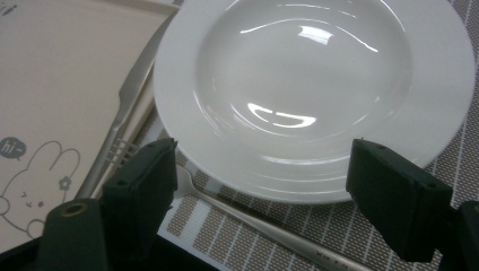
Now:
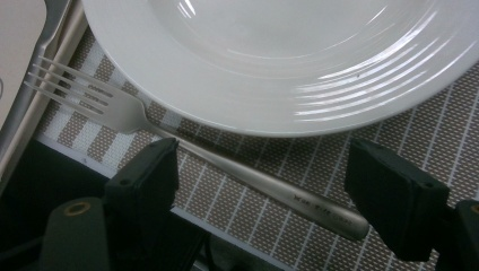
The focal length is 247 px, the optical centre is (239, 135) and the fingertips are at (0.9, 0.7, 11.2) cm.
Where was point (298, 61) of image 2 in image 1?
[311, 141]
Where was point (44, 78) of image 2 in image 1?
[116, 153]
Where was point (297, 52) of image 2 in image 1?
[310, 134]
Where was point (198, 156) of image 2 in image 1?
[235, 217]
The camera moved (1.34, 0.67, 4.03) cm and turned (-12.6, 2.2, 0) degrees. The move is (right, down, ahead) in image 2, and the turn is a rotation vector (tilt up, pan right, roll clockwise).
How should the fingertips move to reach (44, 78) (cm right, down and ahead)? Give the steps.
Match in image 1: (116, 153)
Lens distortion: small
Without the rotation = (116, 153) rotated by (12.6, -2.2, 0) degrees = (103, 98)
Shift in x = 103 - 44 = 59 px
Pixels from centre = 103 - 239 = -136 px
Depth = (focal length × move right - pixels from centre × move ahead) / shift = (247 × 1.34 - (-136) × 4.03) / 59 = (330.98 - (-548.08)) / 59 = 879.06 / 59 = 14.9 cm
Right of the camera ≈ -11.9 cm
Down from the camera ≈ -3.5 cm
From the fingertips = (right, down, depth) - fingertips = (-11.9, -3.5, 14.9) - (0.9, 0.7, 11.2) = (-12.8, -4.2, 3.7) cm
Between the fingers? no
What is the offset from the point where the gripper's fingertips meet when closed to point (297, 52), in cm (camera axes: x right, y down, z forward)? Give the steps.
Match in image 1: (310, 134)
Lens distortion: small
Without the rotation = (310, 134) rotated by (12.6, -2.2, 0) degrees = (301, 79)
Shift in y = 79 - 52 = 27 px
Pixels from centre = 79 - 135 = -56 px
Depth = (focal length × move down - pixels from centre × move ahead) / shift = (247 × 0.67 - (-56) × 4.03) / 27 = (165.49 - (-225.68)) / 27 = 391.17 / 27 = 14.5 cm
Right of the camera = (x - centre x) × depth / focal length = (297 - 239) × 14.5 / 247 = 3.4 cm
Down from the camera = (y - centre y) × depth / focal length = (52 - 135) × 14.5 / 247 = -4.9 cm
From the fingertips = (right, down, depth) - fingertips = (3.4, -4.9, 14.5) - (0.9, 0.7, 11.2) = (2.5, -5.6, 3.3) cm
Between the fingers? no
